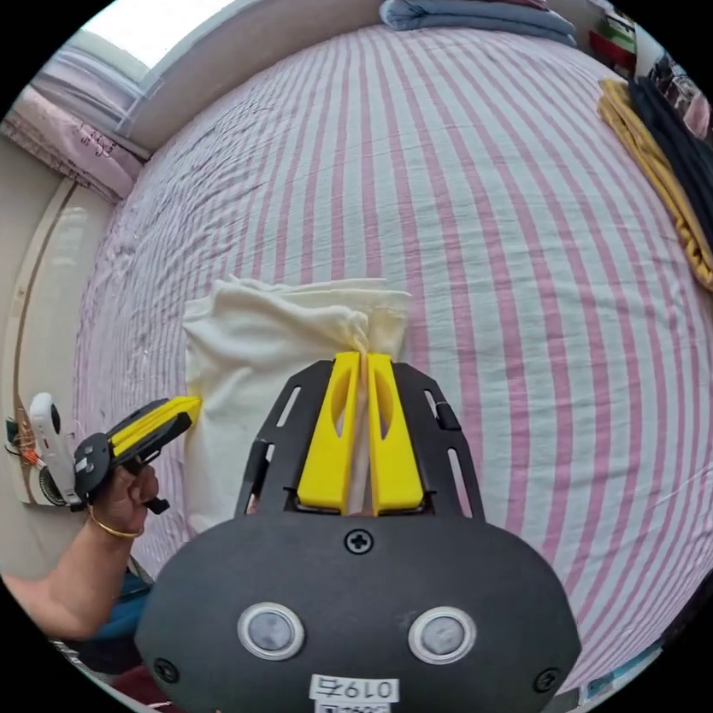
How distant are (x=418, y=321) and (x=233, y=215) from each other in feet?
1.042

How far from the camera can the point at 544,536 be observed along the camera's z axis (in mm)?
117

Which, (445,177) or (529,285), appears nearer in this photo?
(529,285)

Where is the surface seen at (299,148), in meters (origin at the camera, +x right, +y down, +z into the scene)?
(-0.086, -0.306, 0.269)

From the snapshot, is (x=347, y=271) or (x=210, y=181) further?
(x=210, y=181)

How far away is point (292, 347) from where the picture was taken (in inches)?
8.03

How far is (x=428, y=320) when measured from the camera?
181 millimetres

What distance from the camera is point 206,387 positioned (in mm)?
249

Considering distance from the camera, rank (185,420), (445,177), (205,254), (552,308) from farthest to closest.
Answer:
(205,254)
(185,420)
(445,177)
(552,308)

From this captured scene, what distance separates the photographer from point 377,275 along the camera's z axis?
202mm

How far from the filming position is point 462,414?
16.3cm

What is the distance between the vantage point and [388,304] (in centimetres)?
18.1

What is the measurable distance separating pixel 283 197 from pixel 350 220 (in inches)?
4.67

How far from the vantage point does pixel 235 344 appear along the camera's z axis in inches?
8.91

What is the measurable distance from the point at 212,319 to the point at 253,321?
70mm

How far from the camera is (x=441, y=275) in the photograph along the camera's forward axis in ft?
0.593

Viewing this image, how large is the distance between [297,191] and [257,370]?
0.721 ft

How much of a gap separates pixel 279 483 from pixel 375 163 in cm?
29.9

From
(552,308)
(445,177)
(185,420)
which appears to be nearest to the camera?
(552,308)

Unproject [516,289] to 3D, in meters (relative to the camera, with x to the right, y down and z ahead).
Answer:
(0.123, -0.052, 0.155)

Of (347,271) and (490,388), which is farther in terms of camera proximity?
(347,271)

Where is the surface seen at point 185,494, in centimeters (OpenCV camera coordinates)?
(-26.5, 21.3, 27.8)

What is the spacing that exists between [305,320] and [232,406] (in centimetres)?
12.8
